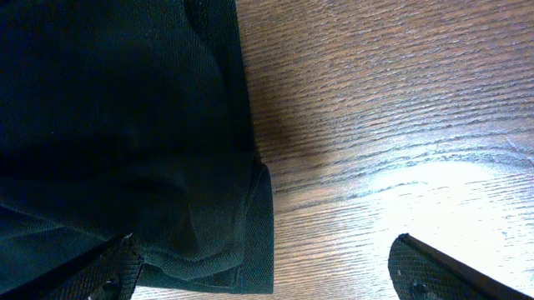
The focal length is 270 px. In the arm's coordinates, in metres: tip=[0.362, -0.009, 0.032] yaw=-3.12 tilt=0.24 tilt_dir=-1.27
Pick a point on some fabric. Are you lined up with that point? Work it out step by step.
Fabric: pixel (128, 159)
Where the gripper would land: (268, 214)
Gap right in the picture ≈ -0.070 m
Gap up in the picture ≈ 0.022 m
Picture right, in the arm's axes = (cos(yaw), sin(yaw)) = (cos(-3.12), sin(-3.12)) = (-1.000, -0.022)
Picture up, in the arm's axes = (-sin(yaw), cos(yaw)) = (0.022, -1.000)
Move = gap right · picture right + gap up · picture up = -0.070 · (-1.000, -0.022) + 0.022 · (0.022, -1.000) = (0.070, -0.020) m
Goal = tip + move = (0.362, -0.009) + (0.070, -0.020) = (0.432, -0.029) m
Length of the move = √(0.070² + (-0.020)²) = 0.073 m
Lined up (within 0.02 m)? 0.073 ≥ 0.02, so no
